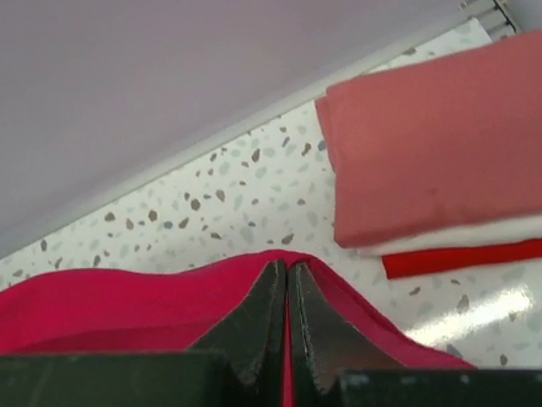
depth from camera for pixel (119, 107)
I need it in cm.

approximately 63.5 centimetres

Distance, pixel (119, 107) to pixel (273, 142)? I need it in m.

approximately 0.207 metres

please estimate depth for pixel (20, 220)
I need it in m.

approximately 0.781 metres

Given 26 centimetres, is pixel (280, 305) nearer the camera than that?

yes

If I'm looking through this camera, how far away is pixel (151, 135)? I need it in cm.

approximately 70.3 centimetres

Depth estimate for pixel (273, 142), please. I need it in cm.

approximately 68.0 centimetres

